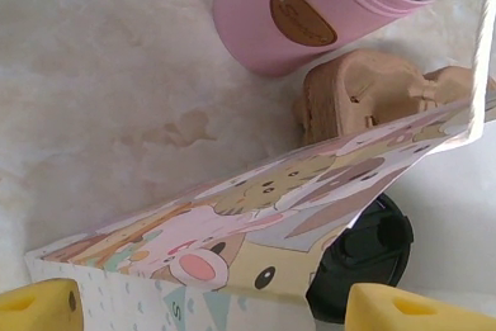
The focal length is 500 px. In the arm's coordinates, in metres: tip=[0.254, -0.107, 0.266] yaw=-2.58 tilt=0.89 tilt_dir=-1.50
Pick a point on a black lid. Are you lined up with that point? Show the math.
Black lid: pixel (362, 253)
Where the gripper would land if it went straight down: (6, 283)
Error right in the image ≈ 0.166 m
Error up in the image ≈ 0.018 m
Image right, in the arm's axes = (cos(yaw), sin(yaw)) = (cos(-2.58), sin(-2.58)) = (-0.846, -0.533)
Image up, in the arm's axes = (-sin(yaw), cos(yaw)) = (0.533, -0.846)
Move = error right × image right + error up × image up = 0.166 × (-0.846, -0.533) + 0.018 × (0.533, -0.846) = (-0.131, -0.104) m
Target = tip + move = (0.254, -0.107) + (-0.131, -0.104) = (0.123, -0.211) m
Distance to move = √((-0.131)² + (-0.104)²) = 0.167 m
Lined up (within 0.02 m)? 0.167 ≥ 0.02, so no
